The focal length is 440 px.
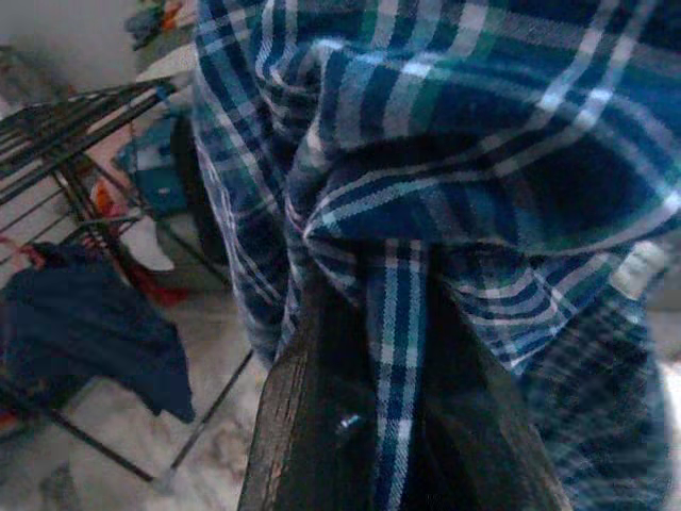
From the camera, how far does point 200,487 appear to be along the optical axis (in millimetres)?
996

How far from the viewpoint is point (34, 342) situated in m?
0.514

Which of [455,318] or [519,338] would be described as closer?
[455,318]

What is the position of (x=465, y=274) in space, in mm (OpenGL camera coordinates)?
(21, -3, -76)

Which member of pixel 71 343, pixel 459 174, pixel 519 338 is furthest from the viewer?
pixel 71 343

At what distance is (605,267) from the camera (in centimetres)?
9.4

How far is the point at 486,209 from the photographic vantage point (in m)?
0.063

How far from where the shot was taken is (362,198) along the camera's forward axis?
0.204 ft

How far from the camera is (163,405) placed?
728 millimetres

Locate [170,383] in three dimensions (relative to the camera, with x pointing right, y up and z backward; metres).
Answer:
(-0.288, -0.214, -0.716)

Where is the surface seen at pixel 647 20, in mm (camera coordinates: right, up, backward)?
(43, 33, -61)

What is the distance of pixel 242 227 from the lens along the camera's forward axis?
110mm

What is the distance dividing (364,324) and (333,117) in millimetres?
31

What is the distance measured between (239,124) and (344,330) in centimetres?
5.7

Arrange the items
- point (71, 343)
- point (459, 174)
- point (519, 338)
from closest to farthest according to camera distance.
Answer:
point (459, 174) → point (519, 338) → point (71, 343)

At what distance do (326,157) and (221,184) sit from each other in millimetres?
48

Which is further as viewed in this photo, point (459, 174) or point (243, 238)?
point (243, 238)

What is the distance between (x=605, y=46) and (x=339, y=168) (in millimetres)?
42

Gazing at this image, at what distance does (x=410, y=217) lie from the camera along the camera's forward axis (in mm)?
62

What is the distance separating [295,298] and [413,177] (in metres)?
0.050

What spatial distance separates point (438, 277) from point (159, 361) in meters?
0.711

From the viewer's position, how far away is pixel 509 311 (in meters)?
0.087
